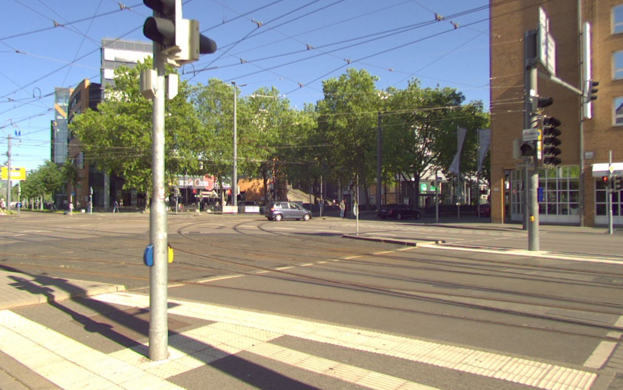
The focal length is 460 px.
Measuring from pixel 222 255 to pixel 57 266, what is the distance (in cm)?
416

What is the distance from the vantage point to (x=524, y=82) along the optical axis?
29417 mm

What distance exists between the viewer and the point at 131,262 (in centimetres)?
1069

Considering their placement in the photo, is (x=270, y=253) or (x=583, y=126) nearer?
(x=270, y=253)

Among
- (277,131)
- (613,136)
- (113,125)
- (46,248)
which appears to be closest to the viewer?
(46,248)

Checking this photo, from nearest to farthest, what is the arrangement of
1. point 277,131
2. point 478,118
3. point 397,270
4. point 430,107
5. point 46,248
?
1. point 397,270
2. point 46,248
3. point 430,107
4. point 478,118
5. point 277,131

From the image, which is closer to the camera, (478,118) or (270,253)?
(270,253)

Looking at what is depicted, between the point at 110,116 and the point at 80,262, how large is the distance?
48.4 meters

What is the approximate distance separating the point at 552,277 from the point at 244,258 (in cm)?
673

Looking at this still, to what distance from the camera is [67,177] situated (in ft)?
200

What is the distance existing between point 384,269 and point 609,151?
2660 cm

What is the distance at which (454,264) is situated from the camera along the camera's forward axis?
11231 mm

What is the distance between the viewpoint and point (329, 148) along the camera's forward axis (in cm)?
6848

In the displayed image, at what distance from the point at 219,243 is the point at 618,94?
2692cm

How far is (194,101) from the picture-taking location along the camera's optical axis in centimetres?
6922

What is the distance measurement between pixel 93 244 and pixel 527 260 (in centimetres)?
1331

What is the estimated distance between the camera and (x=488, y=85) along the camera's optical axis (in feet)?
100

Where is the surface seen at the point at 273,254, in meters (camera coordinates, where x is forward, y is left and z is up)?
(12.64, 1.08, -1.60)

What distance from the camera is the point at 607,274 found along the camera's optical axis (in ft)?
32.2

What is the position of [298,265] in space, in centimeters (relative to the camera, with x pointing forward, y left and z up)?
(1058, 32, -155)

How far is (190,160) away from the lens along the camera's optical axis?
62260 mm

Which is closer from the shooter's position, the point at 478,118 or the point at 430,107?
the point at 430,107

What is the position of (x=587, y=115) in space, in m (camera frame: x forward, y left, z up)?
(30.06, -16.69, 4.72)
